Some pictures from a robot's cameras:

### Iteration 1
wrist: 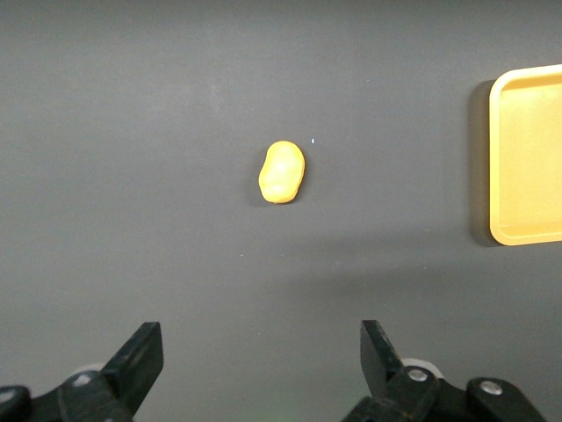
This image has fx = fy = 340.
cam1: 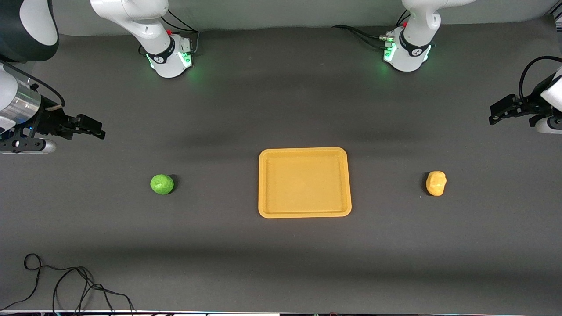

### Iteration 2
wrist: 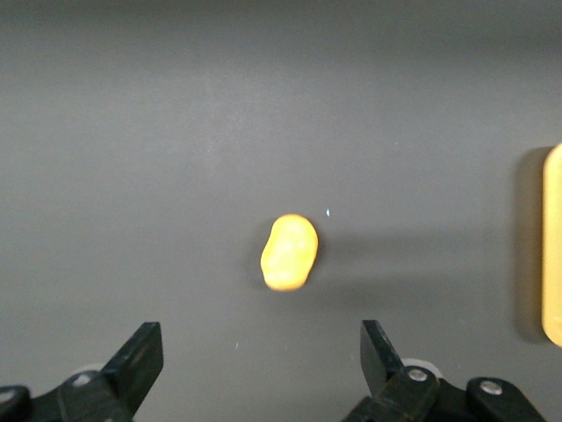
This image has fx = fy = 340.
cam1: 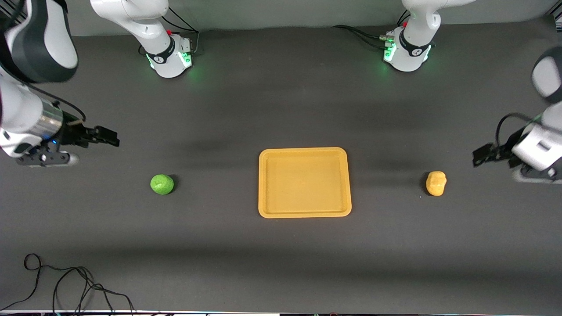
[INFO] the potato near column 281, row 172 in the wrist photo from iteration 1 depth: 49.3 cm
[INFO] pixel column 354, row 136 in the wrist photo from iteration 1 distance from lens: 53.3 cm
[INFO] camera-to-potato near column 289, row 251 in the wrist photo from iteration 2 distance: 39.8 cm
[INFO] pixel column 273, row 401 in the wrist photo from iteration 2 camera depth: 47.3 cm
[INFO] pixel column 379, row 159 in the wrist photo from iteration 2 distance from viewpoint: 43.4 cm
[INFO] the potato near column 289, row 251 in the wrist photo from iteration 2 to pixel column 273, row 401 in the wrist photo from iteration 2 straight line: 23.1 cm
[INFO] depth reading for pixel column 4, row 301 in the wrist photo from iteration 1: 58.7 cm
